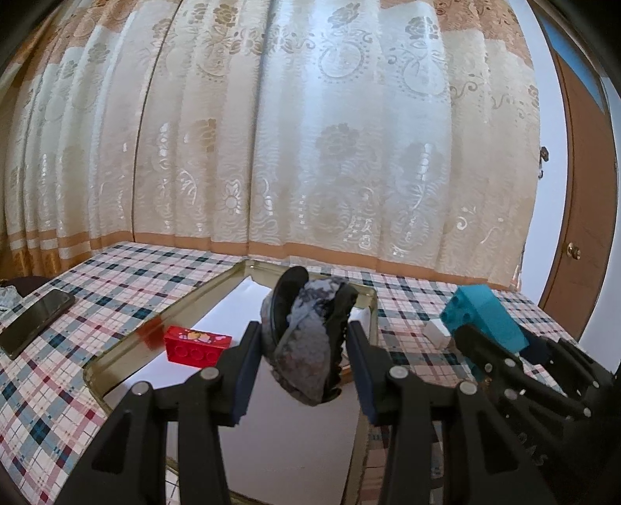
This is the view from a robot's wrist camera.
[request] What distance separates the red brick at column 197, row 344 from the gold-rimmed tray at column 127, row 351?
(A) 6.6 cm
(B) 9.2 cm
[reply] A
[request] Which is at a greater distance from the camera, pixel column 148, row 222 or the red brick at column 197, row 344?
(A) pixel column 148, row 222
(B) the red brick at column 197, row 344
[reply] A
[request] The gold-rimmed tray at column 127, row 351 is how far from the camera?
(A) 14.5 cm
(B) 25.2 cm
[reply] A
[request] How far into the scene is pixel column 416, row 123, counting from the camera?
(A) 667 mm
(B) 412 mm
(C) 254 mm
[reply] B
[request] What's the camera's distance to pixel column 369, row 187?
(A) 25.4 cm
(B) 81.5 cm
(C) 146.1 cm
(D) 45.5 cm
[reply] D
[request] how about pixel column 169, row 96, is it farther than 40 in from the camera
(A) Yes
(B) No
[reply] B
